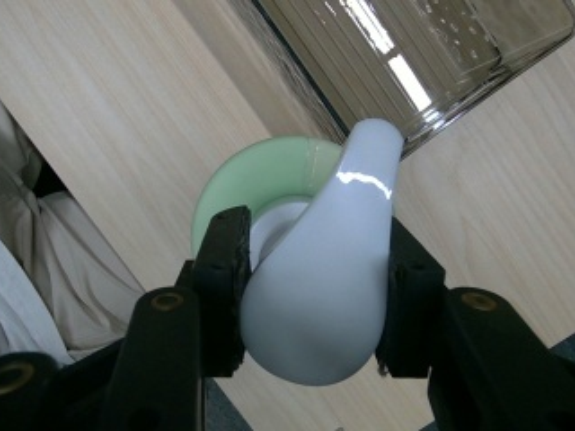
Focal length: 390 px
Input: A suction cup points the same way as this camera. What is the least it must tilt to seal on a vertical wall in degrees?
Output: 83
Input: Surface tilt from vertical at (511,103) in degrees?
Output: 90
